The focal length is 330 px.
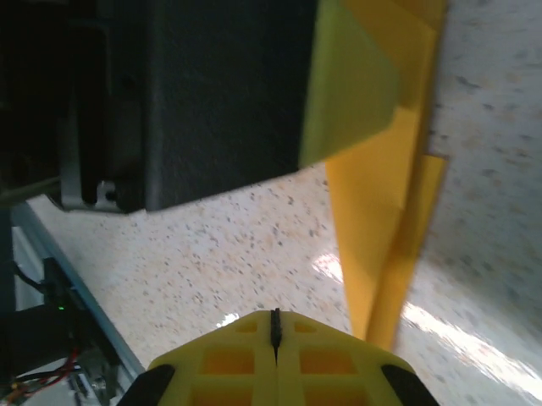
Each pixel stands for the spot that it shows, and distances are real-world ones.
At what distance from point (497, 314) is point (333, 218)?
63 millimetres

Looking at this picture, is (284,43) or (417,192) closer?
(284,43)

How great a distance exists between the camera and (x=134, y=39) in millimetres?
69

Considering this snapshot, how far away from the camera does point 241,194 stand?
6.71 inches

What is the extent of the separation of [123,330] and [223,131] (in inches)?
11.40

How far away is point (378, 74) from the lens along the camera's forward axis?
0.268 ft

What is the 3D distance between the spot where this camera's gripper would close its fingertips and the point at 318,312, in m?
0.06

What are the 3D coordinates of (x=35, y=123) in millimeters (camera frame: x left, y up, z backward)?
(47, 17, -66)

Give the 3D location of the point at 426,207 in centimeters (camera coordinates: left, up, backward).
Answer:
(-5.1, 0.0, -10.9)

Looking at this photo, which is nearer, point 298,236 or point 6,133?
point 6,133

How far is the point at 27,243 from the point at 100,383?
0.31 m

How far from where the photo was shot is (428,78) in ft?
0.34

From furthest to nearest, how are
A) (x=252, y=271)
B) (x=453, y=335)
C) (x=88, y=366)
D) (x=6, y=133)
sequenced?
(x=88, y=366) → (x=252, y=271) → (x=453, y=335) → (x=6, y=133)

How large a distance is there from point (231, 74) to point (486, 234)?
8.8cm

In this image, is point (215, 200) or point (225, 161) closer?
point (225, 161)

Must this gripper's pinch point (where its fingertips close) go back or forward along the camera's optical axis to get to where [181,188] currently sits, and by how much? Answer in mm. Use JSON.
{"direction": "back", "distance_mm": 22}

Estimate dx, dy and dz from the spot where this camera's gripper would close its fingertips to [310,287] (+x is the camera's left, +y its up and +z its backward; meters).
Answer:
(-0.016, -0.001, -0.055)

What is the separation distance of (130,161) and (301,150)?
0.04 meters

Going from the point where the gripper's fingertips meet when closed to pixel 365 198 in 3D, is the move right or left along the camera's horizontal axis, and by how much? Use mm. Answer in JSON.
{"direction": "right", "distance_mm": 33}

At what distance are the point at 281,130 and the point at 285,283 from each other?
0.10m

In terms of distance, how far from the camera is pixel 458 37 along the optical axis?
9.8 cm

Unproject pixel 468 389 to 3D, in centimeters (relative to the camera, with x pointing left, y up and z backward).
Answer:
(-6.5, -6.0, -10.8)

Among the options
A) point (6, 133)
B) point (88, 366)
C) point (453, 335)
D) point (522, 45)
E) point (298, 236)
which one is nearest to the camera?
point (6, 133)

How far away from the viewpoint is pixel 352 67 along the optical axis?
0.240 feet

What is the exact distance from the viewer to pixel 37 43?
0.205ft

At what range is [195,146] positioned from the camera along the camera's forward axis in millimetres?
69

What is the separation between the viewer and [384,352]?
0.07 m
